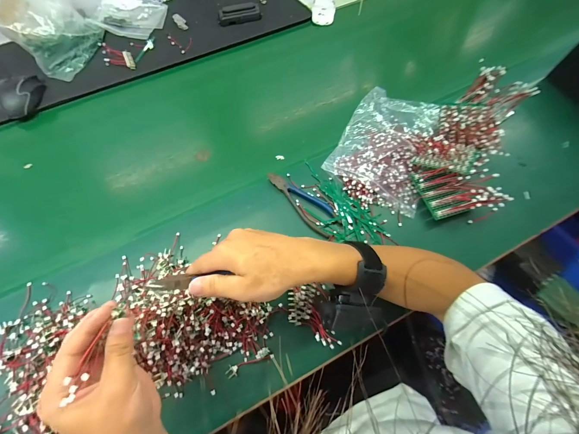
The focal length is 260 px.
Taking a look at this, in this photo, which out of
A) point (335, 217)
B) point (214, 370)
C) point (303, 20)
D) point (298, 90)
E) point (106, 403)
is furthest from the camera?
point (303, 20)

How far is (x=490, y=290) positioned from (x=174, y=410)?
1.347 feet

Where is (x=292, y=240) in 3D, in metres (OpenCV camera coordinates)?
(0.003, 0.025, 0.274)

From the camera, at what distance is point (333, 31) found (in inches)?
26.41

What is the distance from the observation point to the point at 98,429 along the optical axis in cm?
20.6

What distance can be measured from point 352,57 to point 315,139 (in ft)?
0.749

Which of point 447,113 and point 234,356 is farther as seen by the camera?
point 447,113

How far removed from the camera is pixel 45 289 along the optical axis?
1.288 ft

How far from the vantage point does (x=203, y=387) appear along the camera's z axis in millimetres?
344

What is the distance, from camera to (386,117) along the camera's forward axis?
0.518 m

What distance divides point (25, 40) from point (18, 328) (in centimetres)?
57.7

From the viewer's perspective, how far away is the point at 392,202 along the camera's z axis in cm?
44.1

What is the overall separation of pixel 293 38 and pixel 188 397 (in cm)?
75.1

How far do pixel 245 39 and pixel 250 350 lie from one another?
2.287ft

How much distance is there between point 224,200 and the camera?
450mm

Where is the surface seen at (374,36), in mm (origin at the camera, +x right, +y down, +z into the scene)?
(220, -467, 680)

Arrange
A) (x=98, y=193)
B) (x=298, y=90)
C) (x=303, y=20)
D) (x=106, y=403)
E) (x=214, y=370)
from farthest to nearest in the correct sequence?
(x=98, y=193)
(x=303, y=20)
(x=298, y=90)
(x=214, y=370)
(x=106, y=403)

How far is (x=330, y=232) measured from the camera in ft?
1.383

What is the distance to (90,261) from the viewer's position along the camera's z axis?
1.394 feet

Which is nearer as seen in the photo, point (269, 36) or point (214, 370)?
point (214, 370)

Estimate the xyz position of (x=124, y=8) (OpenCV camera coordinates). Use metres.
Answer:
(-0.439, -0.557, 0.700)

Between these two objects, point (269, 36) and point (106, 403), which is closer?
point (106, 403)

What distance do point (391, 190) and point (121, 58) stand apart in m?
0.681
